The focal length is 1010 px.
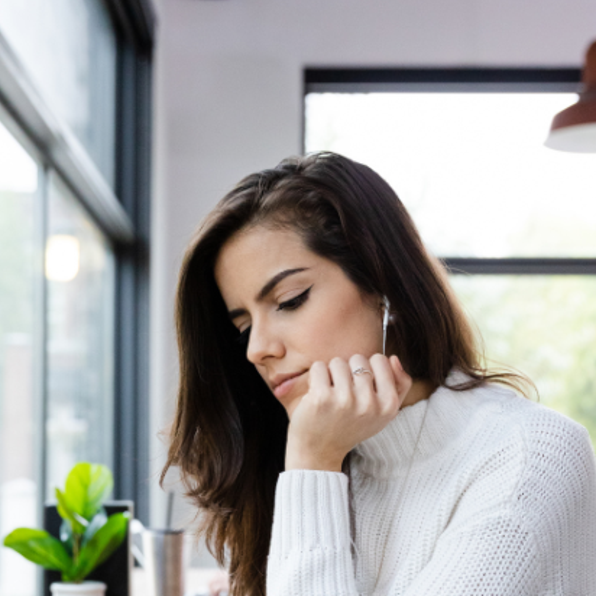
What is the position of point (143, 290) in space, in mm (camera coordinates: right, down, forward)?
(-589, -30, 3846)

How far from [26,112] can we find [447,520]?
4.99ft

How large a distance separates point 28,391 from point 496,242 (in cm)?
240

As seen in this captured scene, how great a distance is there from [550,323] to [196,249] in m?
3.10

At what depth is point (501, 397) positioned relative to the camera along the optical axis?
124cm

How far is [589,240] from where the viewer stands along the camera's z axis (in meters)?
4.25

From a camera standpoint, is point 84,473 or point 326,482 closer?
point 326,482

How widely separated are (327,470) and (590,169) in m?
3.43

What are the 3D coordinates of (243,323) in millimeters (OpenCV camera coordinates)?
(-73, 34, 1350)

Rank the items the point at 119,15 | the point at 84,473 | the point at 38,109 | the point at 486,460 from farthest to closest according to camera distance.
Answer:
1. the point at 119,15
2. the point at 38,109
3. the point at 84,473
4. the point at 486,460

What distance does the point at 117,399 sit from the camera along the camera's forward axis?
146 inches

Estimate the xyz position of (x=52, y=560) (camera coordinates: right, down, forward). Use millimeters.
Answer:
(-426, 456, 1761)

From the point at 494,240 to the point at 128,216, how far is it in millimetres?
1551

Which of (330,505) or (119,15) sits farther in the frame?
(119,15)

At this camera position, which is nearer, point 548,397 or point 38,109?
point 38,109

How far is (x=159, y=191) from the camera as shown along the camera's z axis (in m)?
3.98

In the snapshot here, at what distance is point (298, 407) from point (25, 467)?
1.36 m

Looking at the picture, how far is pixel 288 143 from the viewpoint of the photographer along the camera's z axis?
412 centimetres

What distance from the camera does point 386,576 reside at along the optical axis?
47.8 inches

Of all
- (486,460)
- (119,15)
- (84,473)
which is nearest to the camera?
(486,460)

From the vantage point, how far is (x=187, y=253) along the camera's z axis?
54.4 inches

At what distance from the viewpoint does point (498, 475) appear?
1106mm

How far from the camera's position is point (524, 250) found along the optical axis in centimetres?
423
